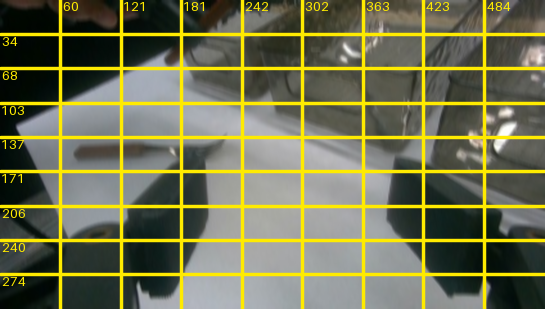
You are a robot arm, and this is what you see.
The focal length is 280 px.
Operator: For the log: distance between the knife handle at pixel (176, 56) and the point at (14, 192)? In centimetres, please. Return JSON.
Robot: {"value_cm": 145.5}
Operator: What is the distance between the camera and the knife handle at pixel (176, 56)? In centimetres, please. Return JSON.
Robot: {"value_cm": 23.9}
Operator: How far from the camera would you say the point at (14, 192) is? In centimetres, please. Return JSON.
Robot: {"value_cm": 121.8}
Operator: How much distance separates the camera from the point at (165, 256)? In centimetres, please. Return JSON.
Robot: {"value_cm": 6.7}
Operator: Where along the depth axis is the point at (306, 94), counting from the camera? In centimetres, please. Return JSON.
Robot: {"value_cm": 26.9}
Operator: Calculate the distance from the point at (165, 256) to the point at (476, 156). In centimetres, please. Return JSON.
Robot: {"value_cm": 20.4}
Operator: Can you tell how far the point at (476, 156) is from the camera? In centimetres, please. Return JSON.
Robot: {"value_cm": 18.6}
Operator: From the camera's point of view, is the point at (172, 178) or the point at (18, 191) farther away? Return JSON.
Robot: {"value": "point at (18, 191)"}
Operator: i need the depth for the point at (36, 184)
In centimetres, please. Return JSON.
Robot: {"value_cm": 125.7}
